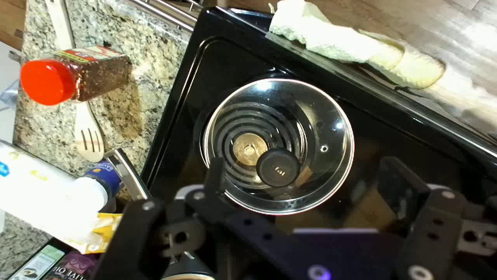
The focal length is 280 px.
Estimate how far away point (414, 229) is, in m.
0.09
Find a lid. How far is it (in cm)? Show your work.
Pixel: (47, 79)
Opposite edges: (46, 59), (49, 105)
Size in pixels = √((49 - 46)² + (105 - 59)²) = 46 px
Physical size ≈ 5.6 cm
Depth = focal length × physical size / size in pixels = 280 × 5.6 / 46 = 34.1 cm
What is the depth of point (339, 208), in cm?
46.1
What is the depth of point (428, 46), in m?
1.17
